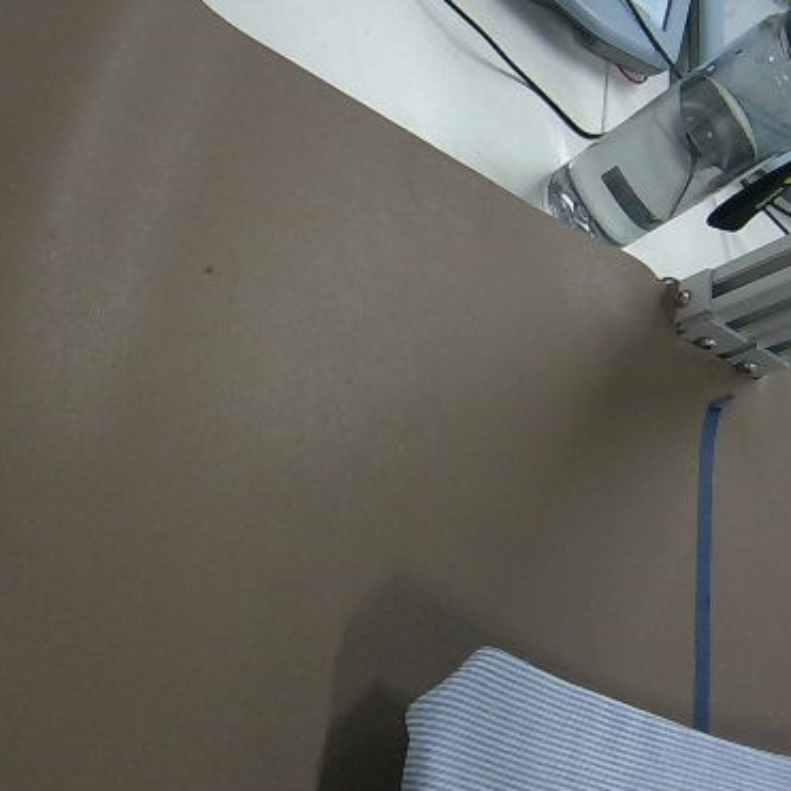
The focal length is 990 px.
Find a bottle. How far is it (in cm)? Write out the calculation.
Position in the image: (777, 90)
Edges: (708, 61), (777, 159)
Apparent size = √((777 - 708)² + (159 - 61)²) = 120 px
Physical size ≈ 6.8 cm
Distance from the camera = focal length · physical size / apparent size = 990 · 6.8 / 120 = 56.1 cm
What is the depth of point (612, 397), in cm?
48.0
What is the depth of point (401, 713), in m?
0.363
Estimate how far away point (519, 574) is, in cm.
41.3
